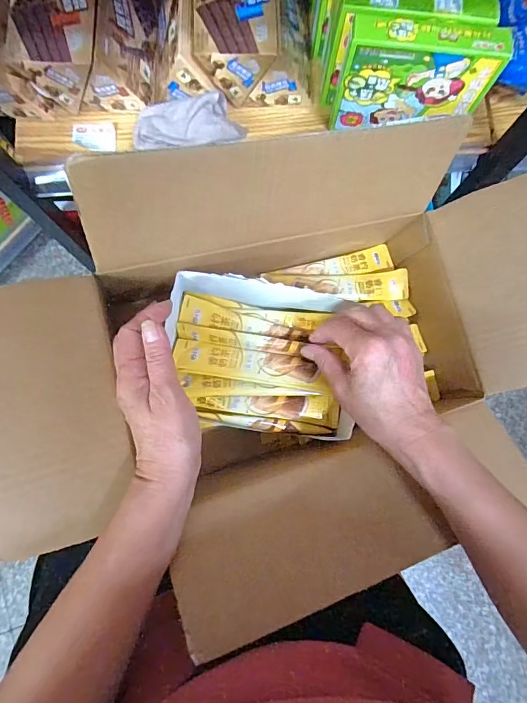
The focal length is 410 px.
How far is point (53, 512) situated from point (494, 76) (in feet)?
2.022

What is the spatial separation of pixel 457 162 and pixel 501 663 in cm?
73.5

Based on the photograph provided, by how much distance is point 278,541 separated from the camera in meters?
0.330

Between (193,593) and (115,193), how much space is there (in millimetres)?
294

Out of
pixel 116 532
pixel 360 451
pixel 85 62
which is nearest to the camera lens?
pixel 116 532

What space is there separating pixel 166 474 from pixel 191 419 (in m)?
0.041

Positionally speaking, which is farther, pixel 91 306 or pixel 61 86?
pixel 61 86

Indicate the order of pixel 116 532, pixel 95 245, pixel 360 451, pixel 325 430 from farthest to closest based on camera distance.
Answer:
pixel 325 430
pixel 360 451
pixel 95 245
pixel 116 532

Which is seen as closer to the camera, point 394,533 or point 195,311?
point 394,533

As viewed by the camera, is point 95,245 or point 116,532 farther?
point 95,245

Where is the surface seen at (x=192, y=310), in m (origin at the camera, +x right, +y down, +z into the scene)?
(-0.074, -0.043, 0.429)

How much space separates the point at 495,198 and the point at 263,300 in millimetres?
252

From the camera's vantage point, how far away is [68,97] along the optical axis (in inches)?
21.28

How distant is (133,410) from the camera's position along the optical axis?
295 mm

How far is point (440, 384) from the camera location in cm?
48.8

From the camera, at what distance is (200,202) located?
1.062 feet

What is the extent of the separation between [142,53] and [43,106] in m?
0.155

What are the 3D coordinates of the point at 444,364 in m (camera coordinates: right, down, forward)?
(0.211, 0.015, 0.476)

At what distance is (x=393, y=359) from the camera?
0.314 meters

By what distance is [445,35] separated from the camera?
0.440 metres

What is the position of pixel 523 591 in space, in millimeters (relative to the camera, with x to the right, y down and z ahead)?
(184, 170, 291)

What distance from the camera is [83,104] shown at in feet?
1.824

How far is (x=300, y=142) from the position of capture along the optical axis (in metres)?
0.303
